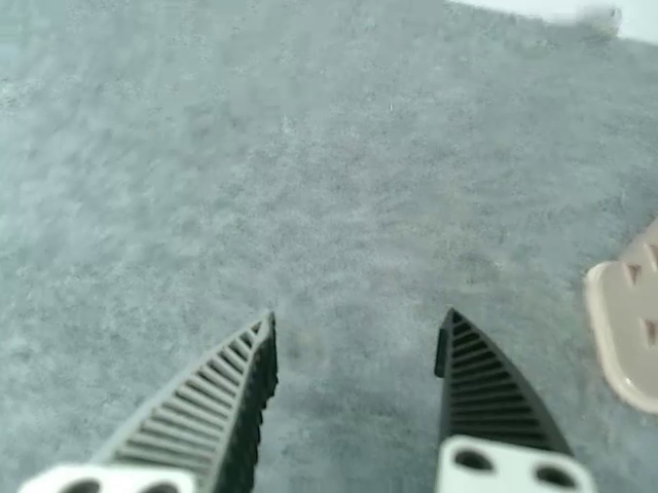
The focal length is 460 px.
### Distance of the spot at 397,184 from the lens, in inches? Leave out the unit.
9.5

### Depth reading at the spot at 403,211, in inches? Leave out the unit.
9.2

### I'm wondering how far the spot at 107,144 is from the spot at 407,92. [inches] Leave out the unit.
6.8

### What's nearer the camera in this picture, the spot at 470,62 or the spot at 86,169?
spot at 86,169

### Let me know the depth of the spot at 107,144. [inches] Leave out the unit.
9.7

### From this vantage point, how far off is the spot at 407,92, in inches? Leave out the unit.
11.1

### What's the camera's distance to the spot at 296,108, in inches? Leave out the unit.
10.6

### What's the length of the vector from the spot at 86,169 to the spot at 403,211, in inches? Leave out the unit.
6.3

